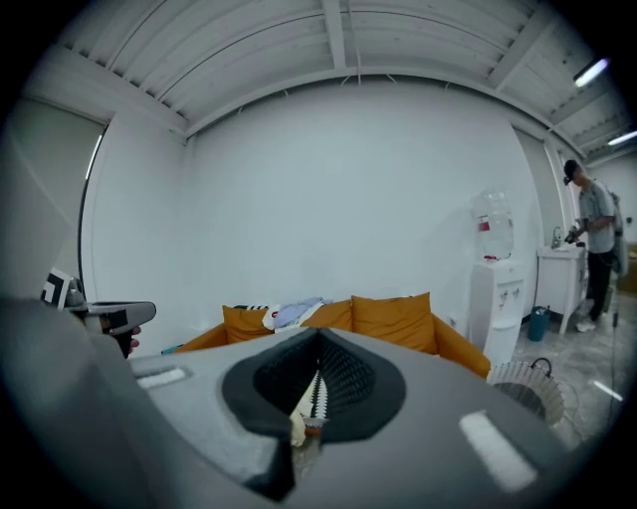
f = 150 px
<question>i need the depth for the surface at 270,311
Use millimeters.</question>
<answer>942 mm</answer>
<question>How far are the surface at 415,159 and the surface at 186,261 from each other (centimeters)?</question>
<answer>245.1 cm</answer>
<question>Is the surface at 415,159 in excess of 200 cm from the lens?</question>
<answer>no</answer>
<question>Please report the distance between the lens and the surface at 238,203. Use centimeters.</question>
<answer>122.9 cm</answer>
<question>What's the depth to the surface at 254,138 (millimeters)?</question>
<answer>1189 mm</answer>
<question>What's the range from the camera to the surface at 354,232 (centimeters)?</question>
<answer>105.7 cm</answer>
